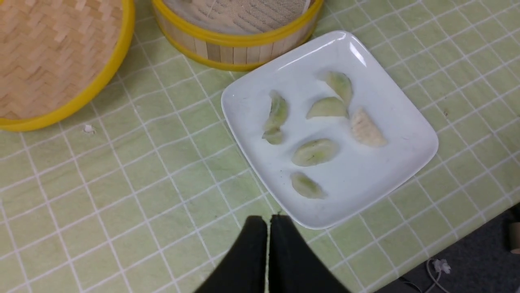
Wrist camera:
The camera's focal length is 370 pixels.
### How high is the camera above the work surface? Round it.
around 46 centimeters

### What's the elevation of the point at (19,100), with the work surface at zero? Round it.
around 2 centimeters

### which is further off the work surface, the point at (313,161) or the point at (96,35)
the point at (96,35)

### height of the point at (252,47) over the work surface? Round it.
around 5 centimeters

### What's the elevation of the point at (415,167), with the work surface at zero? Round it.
around 2 centimeters

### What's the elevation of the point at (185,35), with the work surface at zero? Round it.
around 5 centimeters

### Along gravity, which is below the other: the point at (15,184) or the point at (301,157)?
the point at (15,184)

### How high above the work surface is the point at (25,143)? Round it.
around 0 centimeters

